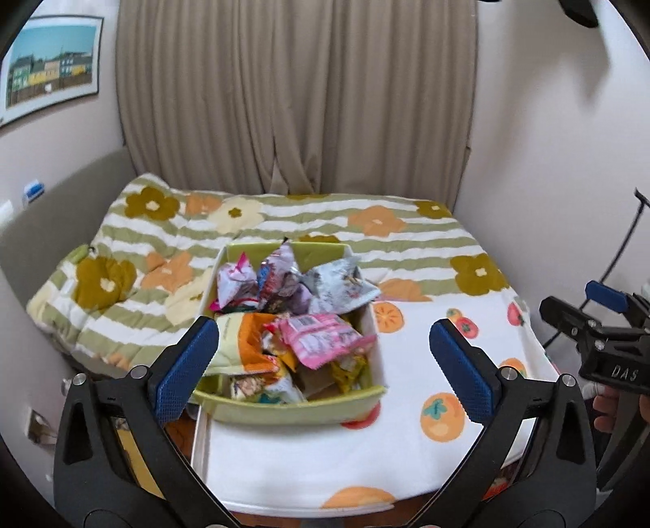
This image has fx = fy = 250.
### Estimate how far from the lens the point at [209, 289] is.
0.359 metres

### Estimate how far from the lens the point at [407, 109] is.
1.156 metres

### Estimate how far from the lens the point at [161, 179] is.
1.124 metres

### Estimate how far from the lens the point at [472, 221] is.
1.220 metres

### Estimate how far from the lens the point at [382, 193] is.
1.472 metres

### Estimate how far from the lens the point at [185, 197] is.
1.138 metres

